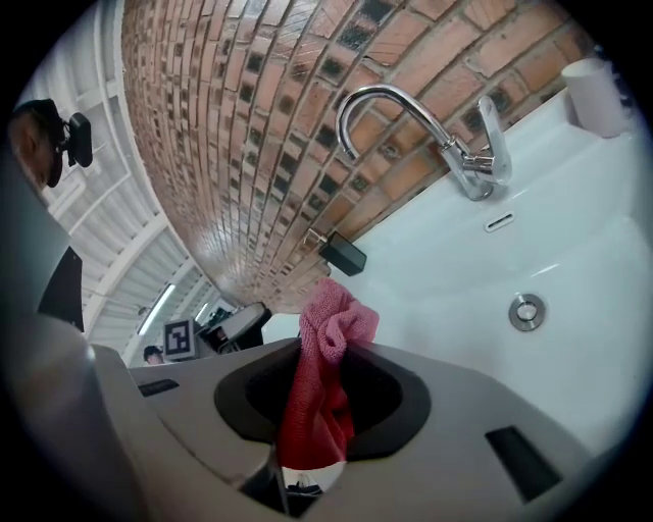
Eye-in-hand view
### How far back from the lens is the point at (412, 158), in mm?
257 mm

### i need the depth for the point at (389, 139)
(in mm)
249 mm

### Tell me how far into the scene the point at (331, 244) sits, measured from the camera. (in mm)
422 mm

